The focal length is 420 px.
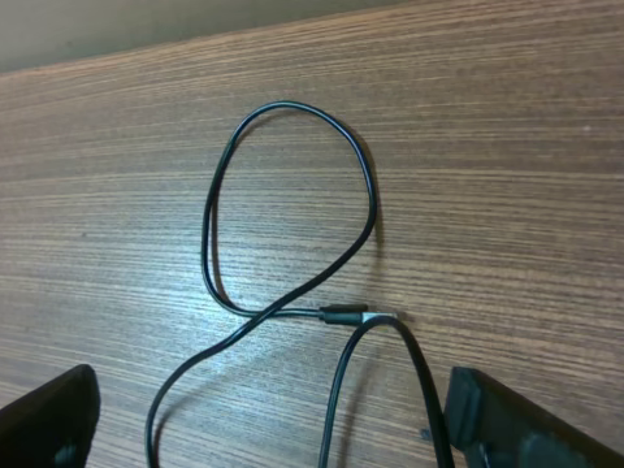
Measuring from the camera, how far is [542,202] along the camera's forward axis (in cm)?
17.9

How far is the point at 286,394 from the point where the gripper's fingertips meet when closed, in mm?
102

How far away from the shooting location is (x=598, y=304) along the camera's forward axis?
0.162 meters

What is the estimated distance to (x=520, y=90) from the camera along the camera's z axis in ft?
0.641

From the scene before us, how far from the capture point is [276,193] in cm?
22.2

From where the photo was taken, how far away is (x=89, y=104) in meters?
0.299

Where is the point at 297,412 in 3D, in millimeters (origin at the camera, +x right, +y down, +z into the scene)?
(-7, 79, 186)

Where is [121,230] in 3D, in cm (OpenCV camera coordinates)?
(-11.8, -0.2, 25.2)

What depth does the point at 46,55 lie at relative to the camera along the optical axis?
0.334 meters

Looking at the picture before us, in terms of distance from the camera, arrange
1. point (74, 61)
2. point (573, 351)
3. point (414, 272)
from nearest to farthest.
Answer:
point (573, 351) → point (414, 272) → point (74, 61)

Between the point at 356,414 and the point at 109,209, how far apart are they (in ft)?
0.632

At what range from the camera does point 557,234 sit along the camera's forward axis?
17.4 centimetres

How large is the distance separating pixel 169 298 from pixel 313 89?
140 mm

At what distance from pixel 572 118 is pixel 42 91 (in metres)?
0.365

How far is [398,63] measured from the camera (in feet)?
0.724

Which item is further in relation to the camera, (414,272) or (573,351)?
(414,272)

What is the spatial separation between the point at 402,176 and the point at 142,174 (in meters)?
0.161

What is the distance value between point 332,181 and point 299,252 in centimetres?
4.0

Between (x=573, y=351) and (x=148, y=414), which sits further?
(x=148, y=414)

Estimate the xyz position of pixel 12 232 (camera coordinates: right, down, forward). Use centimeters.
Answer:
(-21.8, -0.1, 28.8)

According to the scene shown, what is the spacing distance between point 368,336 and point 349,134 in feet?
0.326

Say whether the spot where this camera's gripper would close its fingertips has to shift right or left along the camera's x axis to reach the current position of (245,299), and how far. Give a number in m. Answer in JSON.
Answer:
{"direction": "left", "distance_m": 0.026}

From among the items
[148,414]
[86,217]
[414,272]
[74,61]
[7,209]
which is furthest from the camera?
[74,61]

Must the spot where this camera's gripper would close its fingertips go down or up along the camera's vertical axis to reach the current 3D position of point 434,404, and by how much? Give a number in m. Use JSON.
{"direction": "down", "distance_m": 0.032}

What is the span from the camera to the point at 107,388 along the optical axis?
22.2 cm

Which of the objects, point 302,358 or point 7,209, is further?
point 7,209

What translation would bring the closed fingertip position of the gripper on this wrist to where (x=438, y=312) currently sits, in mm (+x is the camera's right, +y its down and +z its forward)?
(60, -2, 85)
